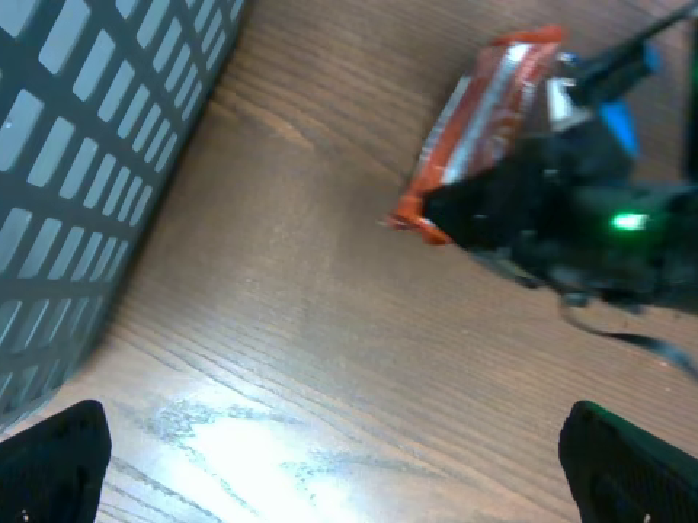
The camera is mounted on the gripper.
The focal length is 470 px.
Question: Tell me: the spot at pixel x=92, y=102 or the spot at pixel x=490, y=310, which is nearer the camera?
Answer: The spot at pixel x=92, y=102.

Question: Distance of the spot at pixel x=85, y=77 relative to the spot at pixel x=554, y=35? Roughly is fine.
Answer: 270 mm.

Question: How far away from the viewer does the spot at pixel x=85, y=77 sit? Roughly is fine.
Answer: 168 mm.

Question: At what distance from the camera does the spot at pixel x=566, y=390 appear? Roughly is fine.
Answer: 336 mm.

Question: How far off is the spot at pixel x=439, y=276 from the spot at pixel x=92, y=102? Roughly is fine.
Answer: 240 mm.

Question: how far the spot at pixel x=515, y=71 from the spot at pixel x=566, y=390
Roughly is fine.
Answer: 219 mm.

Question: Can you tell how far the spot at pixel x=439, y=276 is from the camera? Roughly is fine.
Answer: 339 mm.

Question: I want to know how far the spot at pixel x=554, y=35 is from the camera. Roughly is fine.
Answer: 298 mm.

